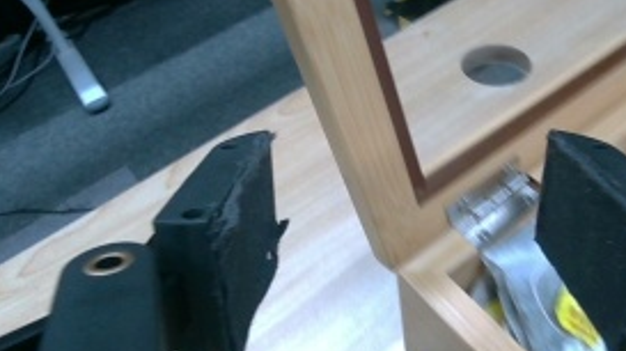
**Question:** Which would the camera see as farther away: the hinge at column 496, row 207 or the lid at column 578, row 17?
**Answer:** lid

**Question:** Quick check: width of the hinge at column 496, row 207 (centimetres)? A rough figure will do.
**Answer:** 2

**Question:** Give the 3D distance separating the hinge at column 496, row 207 and the lid at column 578, row 17. Measure in centimetres. A rough figure will do.
**Answer:** 27

